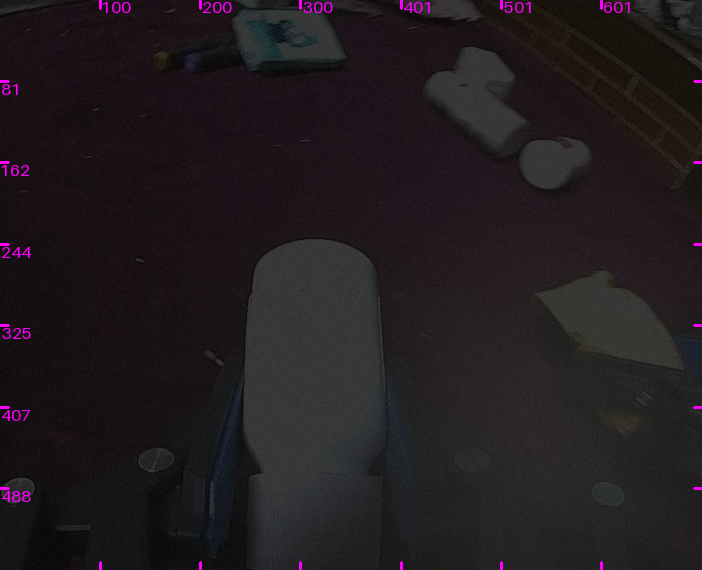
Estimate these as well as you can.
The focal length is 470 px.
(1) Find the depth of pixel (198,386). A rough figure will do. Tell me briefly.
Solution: Looks like 16 cm.
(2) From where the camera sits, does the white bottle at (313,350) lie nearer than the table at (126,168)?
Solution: yes
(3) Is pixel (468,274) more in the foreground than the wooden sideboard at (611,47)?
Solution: yes
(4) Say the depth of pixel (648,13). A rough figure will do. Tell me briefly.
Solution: Estimated at 71 cm.
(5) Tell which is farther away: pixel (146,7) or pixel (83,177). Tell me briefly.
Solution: Pixel (146,7).
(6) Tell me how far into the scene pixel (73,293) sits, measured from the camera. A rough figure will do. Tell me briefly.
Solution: Maybe 17 cm.
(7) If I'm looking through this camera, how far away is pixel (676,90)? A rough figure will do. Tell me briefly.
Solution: Estimated at 70 cm.
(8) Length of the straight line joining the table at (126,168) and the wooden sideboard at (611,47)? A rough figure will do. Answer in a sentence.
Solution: That's roughly 98 cm.
